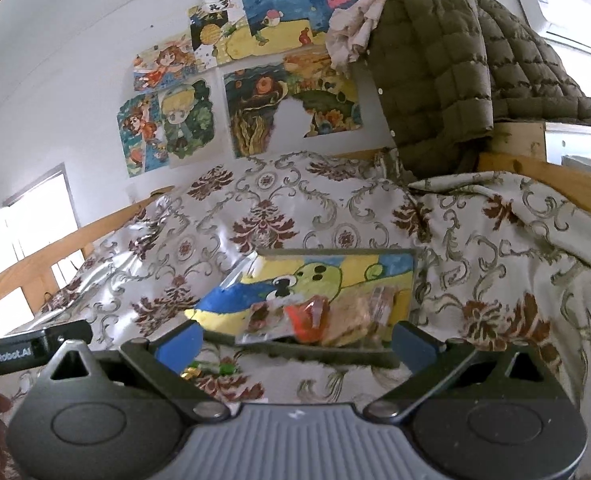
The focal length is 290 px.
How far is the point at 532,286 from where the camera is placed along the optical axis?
0.267 metres

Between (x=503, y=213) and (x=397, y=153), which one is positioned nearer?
(x=503, y=213)

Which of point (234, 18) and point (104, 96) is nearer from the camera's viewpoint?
point (234, 18)

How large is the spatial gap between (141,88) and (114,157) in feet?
1.211

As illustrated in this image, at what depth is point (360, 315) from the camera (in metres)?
0.354

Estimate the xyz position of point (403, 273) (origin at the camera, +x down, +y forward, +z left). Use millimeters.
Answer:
(57, 496, -189)

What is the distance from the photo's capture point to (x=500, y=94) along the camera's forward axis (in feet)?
1.740

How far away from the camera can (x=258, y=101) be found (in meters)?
1.112

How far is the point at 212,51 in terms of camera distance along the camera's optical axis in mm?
1044

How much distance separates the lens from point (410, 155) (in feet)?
2.644

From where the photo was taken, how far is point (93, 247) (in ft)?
2.554

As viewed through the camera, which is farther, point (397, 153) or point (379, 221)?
point (397, 153)

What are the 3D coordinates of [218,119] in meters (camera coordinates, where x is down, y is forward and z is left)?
(-0.509, 1.148, 0.323)

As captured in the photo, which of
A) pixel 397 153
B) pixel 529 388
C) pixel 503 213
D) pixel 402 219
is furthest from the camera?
pixel 397 153

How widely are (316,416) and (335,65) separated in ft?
3.673

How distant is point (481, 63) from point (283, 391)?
74.1 cm

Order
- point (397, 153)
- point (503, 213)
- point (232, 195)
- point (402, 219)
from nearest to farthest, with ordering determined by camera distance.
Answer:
point (503, 213), point (402, 219), point (232, 195), point (397, 153)

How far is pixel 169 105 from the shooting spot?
3.737 ft

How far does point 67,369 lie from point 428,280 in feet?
1.478

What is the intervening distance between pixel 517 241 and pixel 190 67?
1.299m

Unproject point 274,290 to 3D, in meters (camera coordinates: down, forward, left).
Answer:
(0.097, 0.562, 0.040)

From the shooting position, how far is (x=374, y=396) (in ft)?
0.869

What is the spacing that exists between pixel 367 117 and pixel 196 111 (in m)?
0.714
